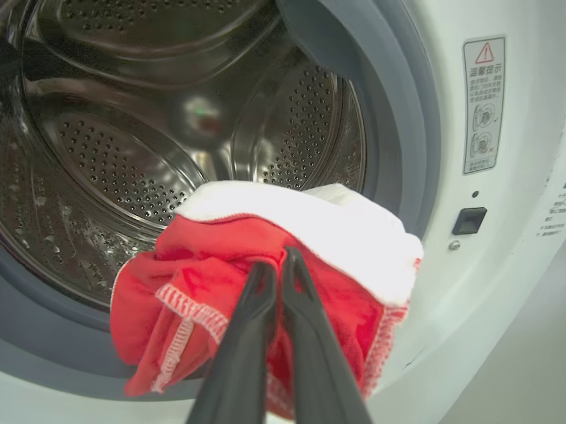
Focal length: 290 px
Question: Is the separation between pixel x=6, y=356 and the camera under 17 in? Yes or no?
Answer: yes

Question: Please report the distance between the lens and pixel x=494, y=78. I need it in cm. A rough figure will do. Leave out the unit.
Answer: 15

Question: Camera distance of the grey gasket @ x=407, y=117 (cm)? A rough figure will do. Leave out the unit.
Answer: 15

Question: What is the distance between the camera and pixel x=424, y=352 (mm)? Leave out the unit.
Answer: 258

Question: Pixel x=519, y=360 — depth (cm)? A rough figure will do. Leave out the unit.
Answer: 60

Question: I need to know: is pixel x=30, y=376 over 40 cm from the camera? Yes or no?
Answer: no

